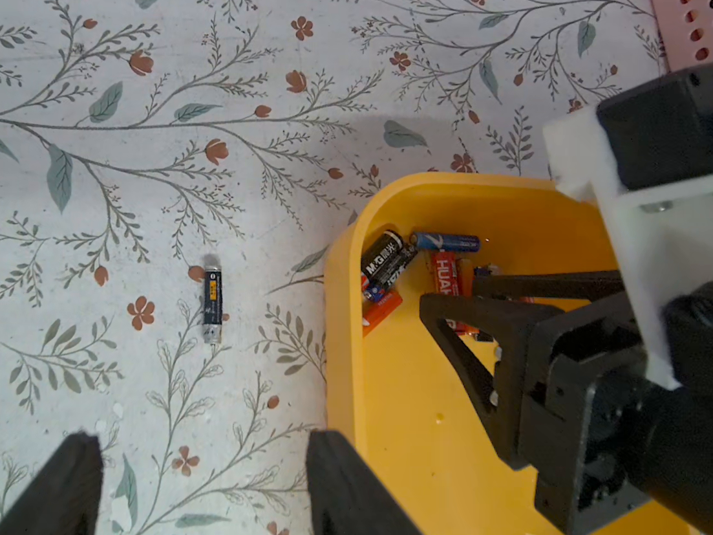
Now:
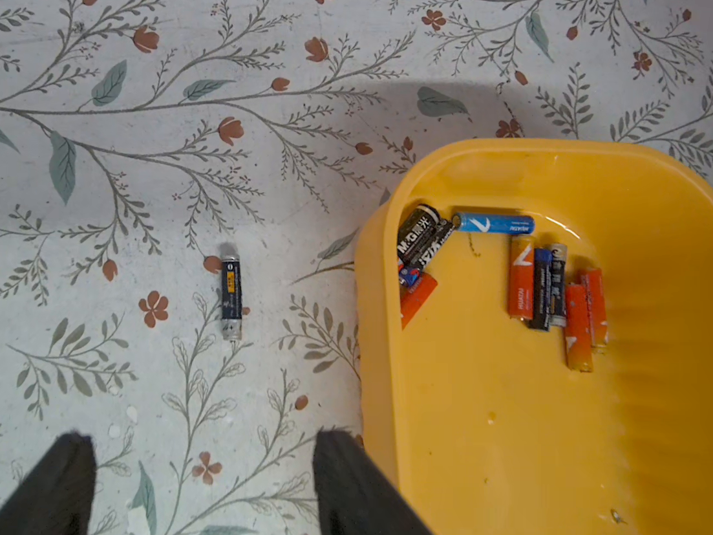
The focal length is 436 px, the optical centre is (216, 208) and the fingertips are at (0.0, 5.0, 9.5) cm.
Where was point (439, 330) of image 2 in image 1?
[397, 339]
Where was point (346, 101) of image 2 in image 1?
[321, 130]
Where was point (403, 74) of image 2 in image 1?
[372, 108]
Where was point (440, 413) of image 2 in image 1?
[396, 414]
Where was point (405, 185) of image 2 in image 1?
[371, 207]
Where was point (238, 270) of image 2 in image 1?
[220, 279]
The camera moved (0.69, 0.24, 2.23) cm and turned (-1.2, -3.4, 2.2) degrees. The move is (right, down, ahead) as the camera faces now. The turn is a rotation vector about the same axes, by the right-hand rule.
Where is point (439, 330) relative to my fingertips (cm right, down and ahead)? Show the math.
Same point in image 1: (397, 339)
Lens distortion: small
Corrected for the turn = (397, 339) rotated by (1.2, 3.4, -2.2) degrees = (432, 325)
Parallax in x = 432 - 439 = -7 px, too small to triangulate
Depth by eye: about 23.2 cm
Right of the camera: about 11.9 cm
Down from the camera: about 6.1 cm
Offset = (right, down, depth) - fingertips = (11.9, 6.1, 23.2) - (0.0, 5.0, 9.5) = (11.9, 1.1, 13.7) cm
Would closing now pinch that exact spot? no
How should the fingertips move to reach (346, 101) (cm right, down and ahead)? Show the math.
Same point in image 1: (321, 130)
Lens distortion: small, but non-square pixels can throw off triangulation
Depth by eye: about 26.1 cm
Right of the camera: about 7.8 cm
Down from the camera: about -6.0 cm
Offset = (right, down, depth) - fingertips = (7.8, -6.0, 26.1) - (0.0, 5.0, 9.5) = (7.8, -11.0, 16.6) cm
Would closing now pinch that exact spot? no
